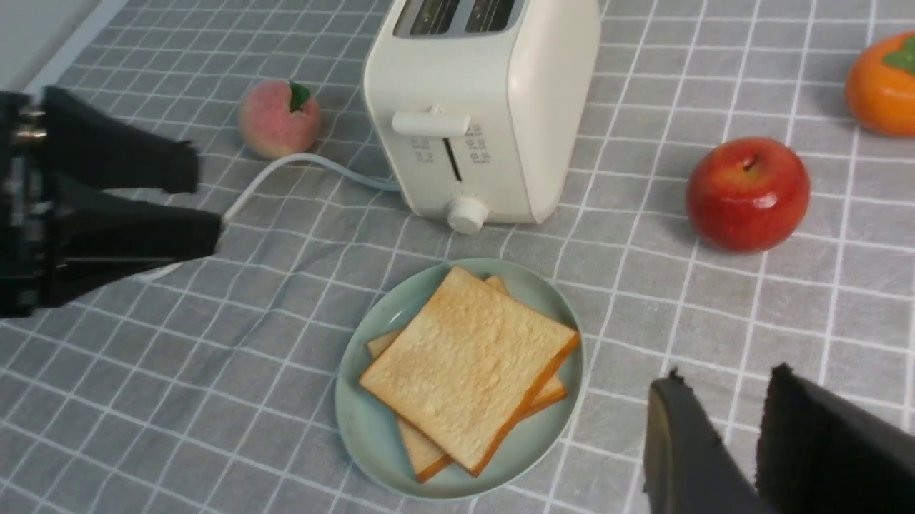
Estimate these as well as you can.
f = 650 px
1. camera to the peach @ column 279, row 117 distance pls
~62.4cm
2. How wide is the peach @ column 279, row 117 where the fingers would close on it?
~7.9cm
